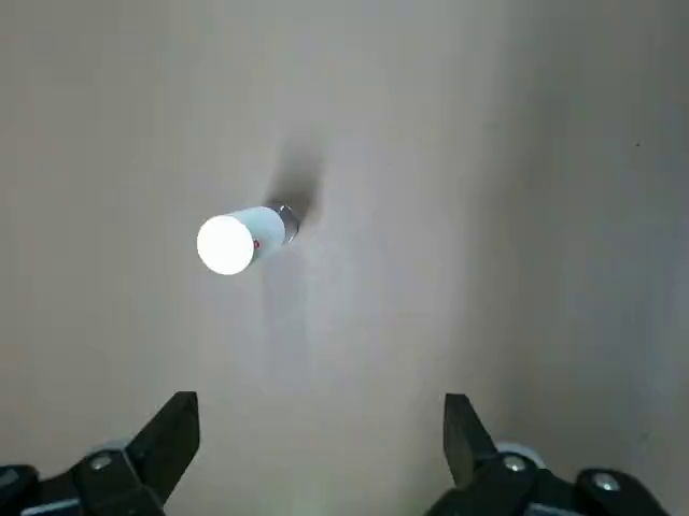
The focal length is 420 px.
the oil pot at (x=238, y=238) axial distance ahead of gripper:
26.1cm
Own-frame vertical fingertip shift toward the oil pot at (x=238, y=238):
Up
